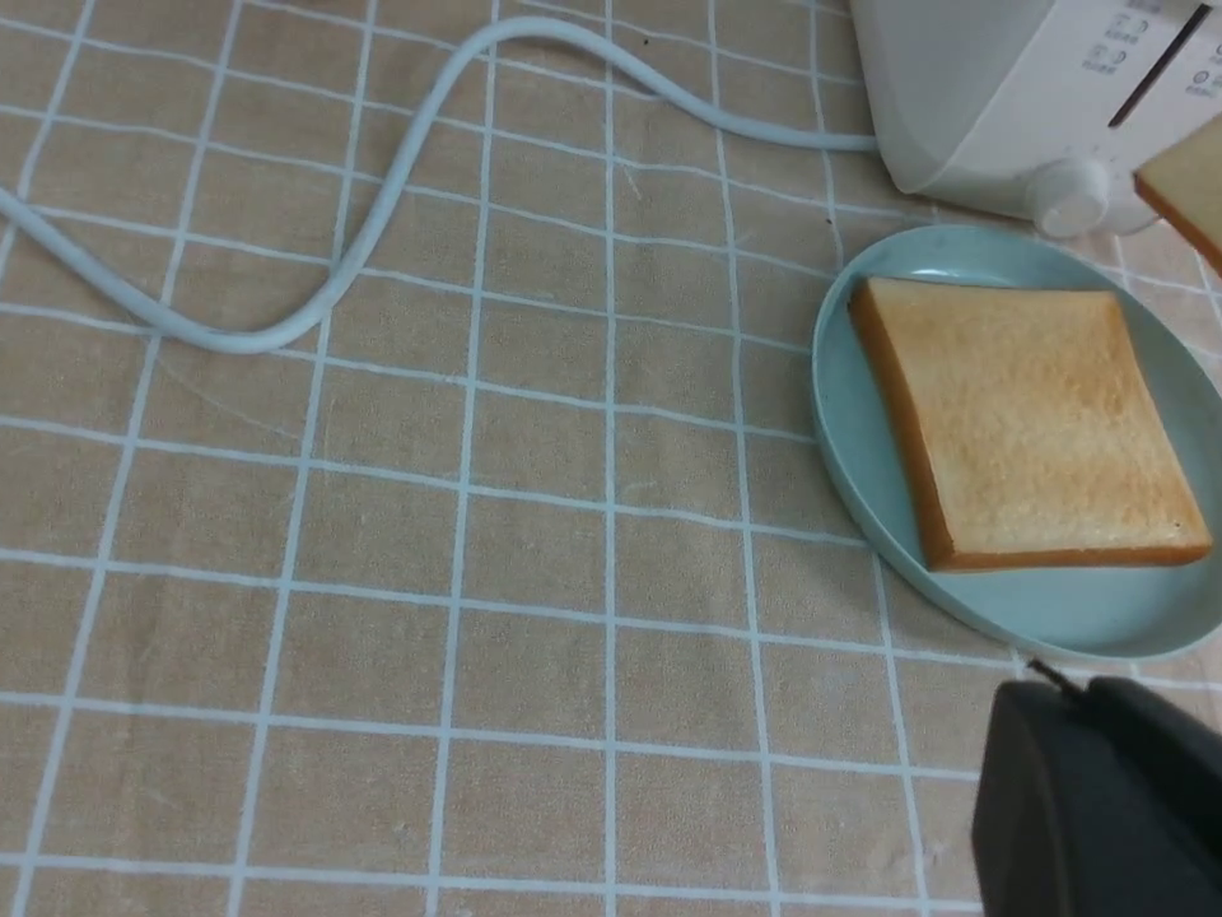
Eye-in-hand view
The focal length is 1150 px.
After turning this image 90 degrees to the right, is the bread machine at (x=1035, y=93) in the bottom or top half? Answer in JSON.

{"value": "bottom"}

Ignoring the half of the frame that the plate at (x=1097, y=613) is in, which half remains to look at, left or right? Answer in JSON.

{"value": "left"}

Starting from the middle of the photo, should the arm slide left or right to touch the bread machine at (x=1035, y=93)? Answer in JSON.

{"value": "right"}

